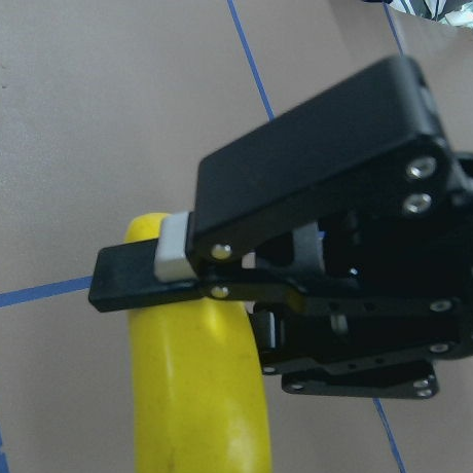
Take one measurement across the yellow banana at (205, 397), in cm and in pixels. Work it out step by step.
Actual size ≈ 4.6 cm
Endpoints: (135, 400), (263, 395)
Size in pixels = √((263 - 135)² + (400 - 395)²) = 128 px
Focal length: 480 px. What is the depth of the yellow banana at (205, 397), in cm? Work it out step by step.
Depth = focal length × actual size / size in pixels = 480 × 4.6 / 128 = 17.2 cm
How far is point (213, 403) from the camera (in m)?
0.16
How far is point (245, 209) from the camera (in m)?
0.14
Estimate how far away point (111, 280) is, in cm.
17.7
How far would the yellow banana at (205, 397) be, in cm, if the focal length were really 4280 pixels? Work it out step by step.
Depth = focal length × actual size / size in pixels = 4280 × 4.6 / 128 = 153.8 cm
